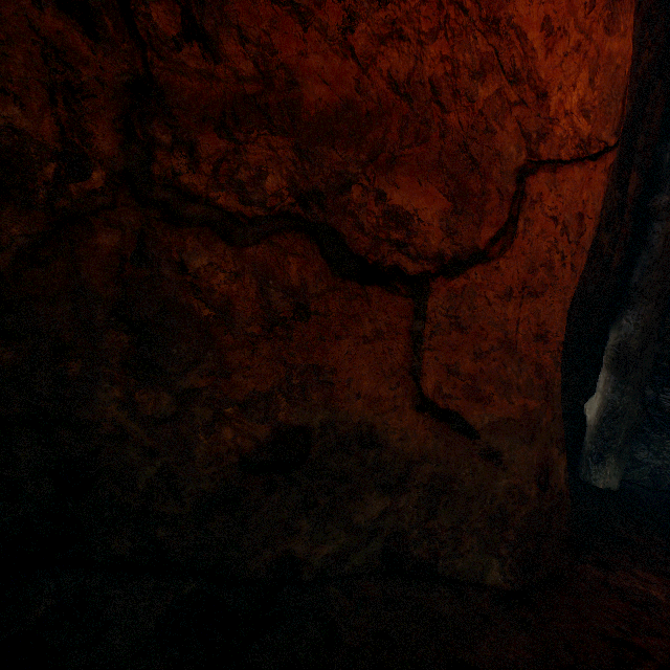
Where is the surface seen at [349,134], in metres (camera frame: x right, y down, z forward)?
(0.05, -0.73, 1.23)

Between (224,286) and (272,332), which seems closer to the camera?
(224,286)

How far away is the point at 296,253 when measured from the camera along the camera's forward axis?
1256 millimetres

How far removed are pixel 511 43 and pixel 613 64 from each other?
950 millimetres

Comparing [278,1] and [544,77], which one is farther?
[544,77]

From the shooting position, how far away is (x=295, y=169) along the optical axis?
3.89ft

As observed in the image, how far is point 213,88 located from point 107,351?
34.0 inches

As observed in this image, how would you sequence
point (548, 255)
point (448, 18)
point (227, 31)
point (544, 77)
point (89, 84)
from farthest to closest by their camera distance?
point (548, 255)
point (544, 77)
point (448, 18)
point (227, 31)
point (89, 84)

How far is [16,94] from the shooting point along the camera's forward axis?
0.82 metres

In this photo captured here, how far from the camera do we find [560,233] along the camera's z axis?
6.11ft

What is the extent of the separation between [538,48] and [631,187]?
2.53 m

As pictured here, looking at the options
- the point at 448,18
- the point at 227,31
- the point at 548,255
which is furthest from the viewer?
the point at 548,255

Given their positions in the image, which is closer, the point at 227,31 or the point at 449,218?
the point at 227,31

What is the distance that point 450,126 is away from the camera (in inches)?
54.9

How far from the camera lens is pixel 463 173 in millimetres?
1500

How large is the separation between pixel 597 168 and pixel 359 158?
1589 millimetres

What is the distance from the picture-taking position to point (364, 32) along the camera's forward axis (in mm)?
1110

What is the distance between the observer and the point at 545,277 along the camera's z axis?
1874 millimetres

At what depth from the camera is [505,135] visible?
153 cm

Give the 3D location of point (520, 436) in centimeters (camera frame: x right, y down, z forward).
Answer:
(94, 51, 169)

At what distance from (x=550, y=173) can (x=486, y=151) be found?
49 centimetres

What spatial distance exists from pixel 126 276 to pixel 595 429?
13.1ft

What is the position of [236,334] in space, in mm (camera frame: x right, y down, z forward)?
(-350, -2, 1186)
